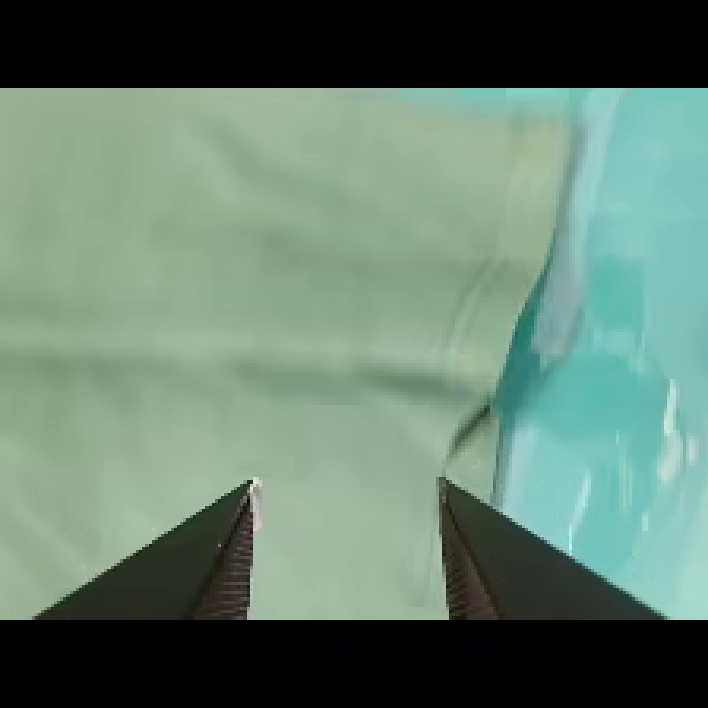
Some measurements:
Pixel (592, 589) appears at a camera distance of 0.113 m.
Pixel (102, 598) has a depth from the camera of 0.110 m.
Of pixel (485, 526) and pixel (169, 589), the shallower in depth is pixel (169, 589).
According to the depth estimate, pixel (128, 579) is 0.116 m from the camera.
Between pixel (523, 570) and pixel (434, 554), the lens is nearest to pixel (523, 570).
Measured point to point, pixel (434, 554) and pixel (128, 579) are 0.244 m apart.
